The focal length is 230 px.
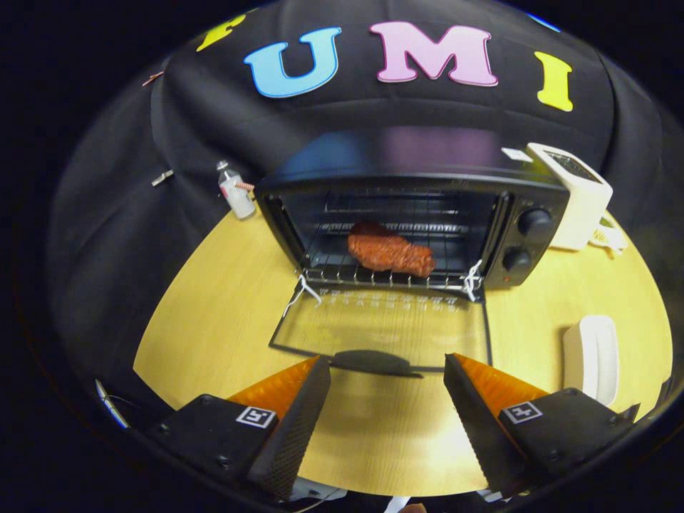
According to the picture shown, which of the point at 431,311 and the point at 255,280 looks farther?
the point at 255,280

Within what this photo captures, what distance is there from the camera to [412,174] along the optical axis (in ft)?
0.610

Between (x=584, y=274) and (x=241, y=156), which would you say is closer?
(x=584, y=274)

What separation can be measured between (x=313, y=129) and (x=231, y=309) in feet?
2.139

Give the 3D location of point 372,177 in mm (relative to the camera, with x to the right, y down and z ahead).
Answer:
(25, -82, 199)

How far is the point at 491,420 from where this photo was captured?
53 mm

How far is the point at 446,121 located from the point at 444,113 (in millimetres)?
31

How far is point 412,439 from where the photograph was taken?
172 millimetres

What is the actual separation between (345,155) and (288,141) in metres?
0.587

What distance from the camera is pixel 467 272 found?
0.261 metres

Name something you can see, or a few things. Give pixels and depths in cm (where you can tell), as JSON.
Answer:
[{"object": "small bottle", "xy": [235, 191]}, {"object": "toaster oven", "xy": [412, 221], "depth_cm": 36.3}, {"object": "white box", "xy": [580, 193]}, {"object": "white dish", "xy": [591, 355]}, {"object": "lowered oven door", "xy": [384, 331], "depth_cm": 28.5}]

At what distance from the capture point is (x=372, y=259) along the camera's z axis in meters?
0.264

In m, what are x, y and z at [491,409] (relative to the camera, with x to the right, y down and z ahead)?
(0.058, 0.073, 0.060)

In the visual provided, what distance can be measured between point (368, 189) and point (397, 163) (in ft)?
0.146

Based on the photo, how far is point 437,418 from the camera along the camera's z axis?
18.3 cm

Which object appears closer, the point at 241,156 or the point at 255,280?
the point at 255,280

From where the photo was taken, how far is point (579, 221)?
23.0 centimetres

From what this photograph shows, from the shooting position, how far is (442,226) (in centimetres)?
34.0
